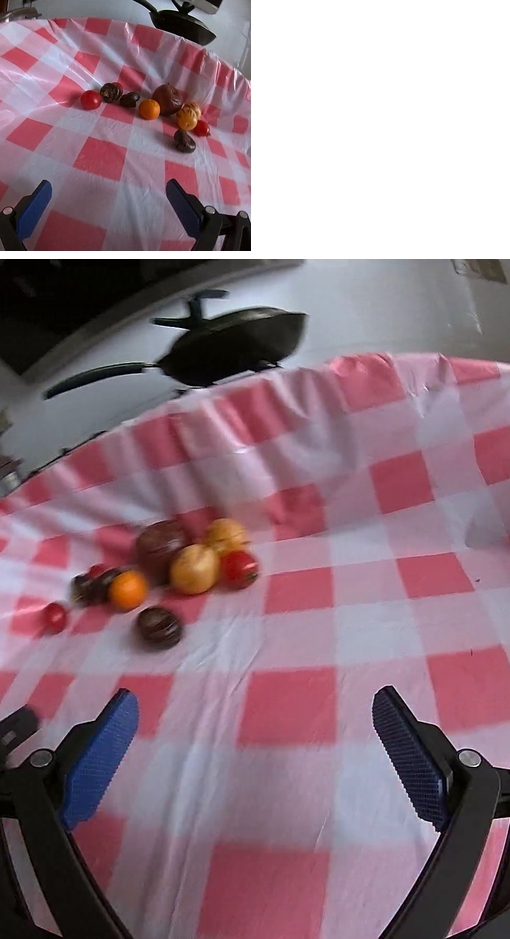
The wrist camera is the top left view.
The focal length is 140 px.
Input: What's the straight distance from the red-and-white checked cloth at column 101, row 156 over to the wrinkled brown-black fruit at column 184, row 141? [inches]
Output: Around 5.0 in.
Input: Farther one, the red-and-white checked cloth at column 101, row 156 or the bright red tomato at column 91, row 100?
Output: That would be the bright red tomato.
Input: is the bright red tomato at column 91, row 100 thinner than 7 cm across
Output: Yes.
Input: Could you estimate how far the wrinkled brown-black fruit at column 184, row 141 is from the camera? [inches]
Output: Looks like 7.5 in.
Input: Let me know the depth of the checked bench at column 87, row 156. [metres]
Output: Its depth is about 0.170 m.
